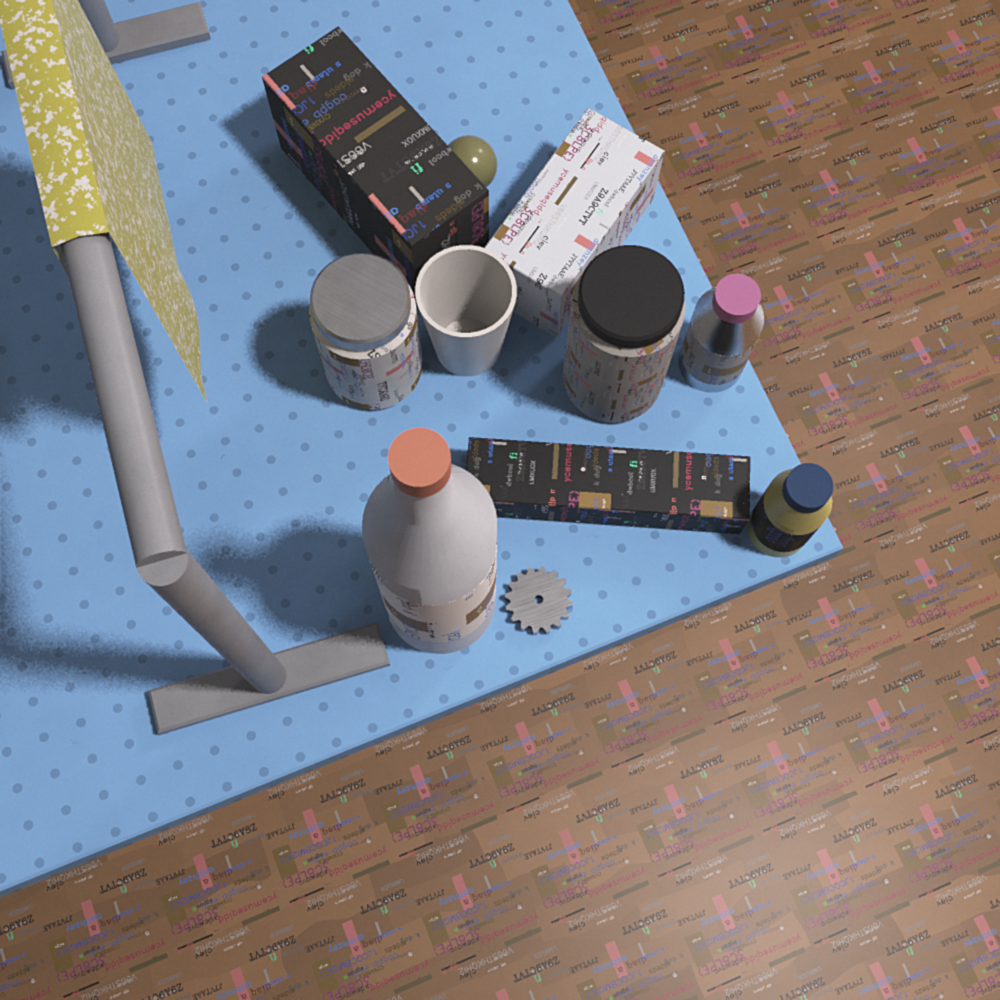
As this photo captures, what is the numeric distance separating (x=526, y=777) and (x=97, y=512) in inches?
38.96

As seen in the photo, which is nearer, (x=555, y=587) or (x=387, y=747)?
(x=555, y=587)

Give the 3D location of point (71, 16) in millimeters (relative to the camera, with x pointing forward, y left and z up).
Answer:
(724, 234, 264)

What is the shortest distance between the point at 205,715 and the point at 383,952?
95.8 centimetres

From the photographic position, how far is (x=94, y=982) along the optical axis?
171.5 cm

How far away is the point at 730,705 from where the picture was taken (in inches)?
72.02

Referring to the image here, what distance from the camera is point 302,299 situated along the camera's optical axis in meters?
0.988

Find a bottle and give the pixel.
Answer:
[432, 545]

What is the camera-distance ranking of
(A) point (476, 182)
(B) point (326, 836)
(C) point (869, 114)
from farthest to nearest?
(C) point (869, 114) > (B) point (326, 836) > (A) point (476, 182)

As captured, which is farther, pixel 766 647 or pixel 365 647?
pixel 766 647

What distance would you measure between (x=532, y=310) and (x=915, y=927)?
3.847 ft

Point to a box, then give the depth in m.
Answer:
(575, 215), 0.932 m

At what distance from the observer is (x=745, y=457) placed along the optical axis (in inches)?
35.93

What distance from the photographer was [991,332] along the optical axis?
2001 millimetres

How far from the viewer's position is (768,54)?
7.040 ft

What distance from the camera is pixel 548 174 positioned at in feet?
3.091

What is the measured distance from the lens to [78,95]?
0.669m

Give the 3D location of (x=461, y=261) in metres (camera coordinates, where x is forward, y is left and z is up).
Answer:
(0.912, 0.027, 0.164)

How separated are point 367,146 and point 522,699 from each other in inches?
41.54
